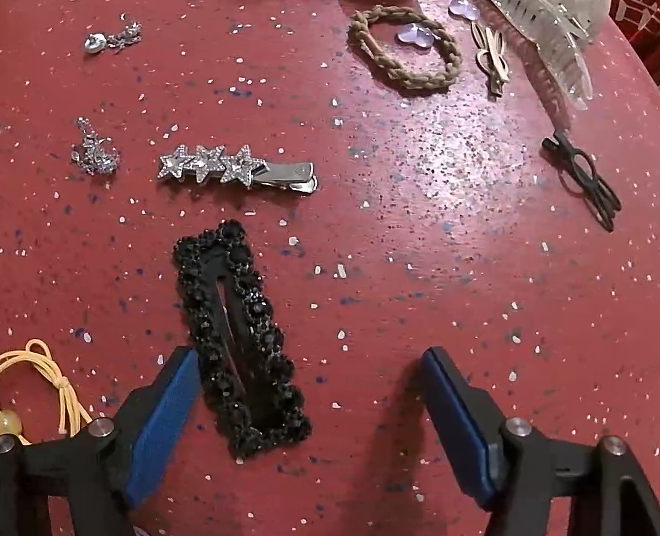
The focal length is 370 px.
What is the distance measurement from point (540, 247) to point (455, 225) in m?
0.041

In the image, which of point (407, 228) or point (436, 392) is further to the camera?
point (407, 228)

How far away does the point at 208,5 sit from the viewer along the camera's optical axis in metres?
0.158

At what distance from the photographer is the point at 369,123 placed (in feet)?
0.473

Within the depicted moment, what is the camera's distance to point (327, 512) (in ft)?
0.364

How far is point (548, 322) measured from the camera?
130 mm

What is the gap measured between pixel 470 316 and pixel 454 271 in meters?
0.018

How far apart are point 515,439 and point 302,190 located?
10.7 cm

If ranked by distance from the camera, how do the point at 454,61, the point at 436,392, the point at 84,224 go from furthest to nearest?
the point at 454,61 → the point at 84,224 → the point at 436,392

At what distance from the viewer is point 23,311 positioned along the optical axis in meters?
0.118

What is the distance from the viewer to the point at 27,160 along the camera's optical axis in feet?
0.436

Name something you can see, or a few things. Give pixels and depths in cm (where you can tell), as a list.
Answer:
- black bow pin [586,180]: 14.1 cm
- braided hair tie [406,48]
- silver star clip [234,167]: 12.6 cm
- yellow elastic [31,382]: 11.1 cm
- black beaded snap clip [237,336]: 12.1 cm

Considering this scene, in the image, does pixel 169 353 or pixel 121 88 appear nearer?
pixel 169 353

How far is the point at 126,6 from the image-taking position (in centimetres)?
15.8

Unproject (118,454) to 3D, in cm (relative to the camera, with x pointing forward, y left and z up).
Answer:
(6.4, 4.6, -4.2)

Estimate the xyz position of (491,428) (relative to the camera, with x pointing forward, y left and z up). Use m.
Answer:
(0.077, -0.039, -0.039)

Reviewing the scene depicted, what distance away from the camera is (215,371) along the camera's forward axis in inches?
4.61
